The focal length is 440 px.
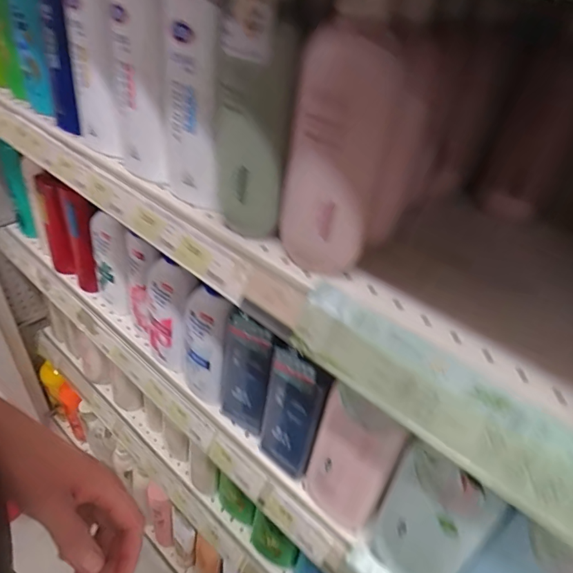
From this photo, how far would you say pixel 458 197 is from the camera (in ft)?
1.73

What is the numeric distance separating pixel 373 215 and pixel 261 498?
0.39 metres

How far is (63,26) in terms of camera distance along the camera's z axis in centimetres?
46.8

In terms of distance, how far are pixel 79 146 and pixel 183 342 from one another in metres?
0.27

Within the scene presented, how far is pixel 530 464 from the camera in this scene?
0.870 ft

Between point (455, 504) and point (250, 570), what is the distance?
20.81 inches

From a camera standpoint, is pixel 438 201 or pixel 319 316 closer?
pixel 319 316

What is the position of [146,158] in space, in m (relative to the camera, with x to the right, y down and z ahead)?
(-0.144, -0.132, 0.454)

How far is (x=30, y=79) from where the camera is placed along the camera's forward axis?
22.27 inches

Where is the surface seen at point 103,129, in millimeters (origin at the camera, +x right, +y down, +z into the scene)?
(-200, -172, 483)

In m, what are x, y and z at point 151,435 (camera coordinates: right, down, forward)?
(-0.270, 0.299, 0.883)

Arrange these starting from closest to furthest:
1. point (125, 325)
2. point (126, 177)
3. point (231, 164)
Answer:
1. point (231, 164)
2. point (126, 177)
3. point (125, 325)

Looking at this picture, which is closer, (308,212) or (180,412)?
(308,212)

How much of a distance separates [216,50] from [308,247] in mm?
168

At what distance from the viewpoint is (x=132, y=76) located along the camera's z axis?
0.41 metres

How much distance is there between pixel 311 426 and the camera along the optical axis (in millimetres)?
473

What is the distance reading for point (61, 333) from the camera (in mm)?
1026

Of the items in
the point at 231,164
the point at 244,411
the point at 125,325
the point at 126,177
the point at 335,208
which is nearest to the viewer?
the point at 335,208

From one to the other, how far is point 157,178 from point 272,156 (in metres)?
0.17

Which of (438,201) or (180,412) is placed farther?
(180,412)

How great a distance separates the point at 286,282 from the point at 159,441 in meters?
0.64

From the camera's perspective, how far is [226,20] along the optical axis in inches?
12.64

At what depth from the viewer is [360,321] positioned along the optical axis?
31.9 centimetres
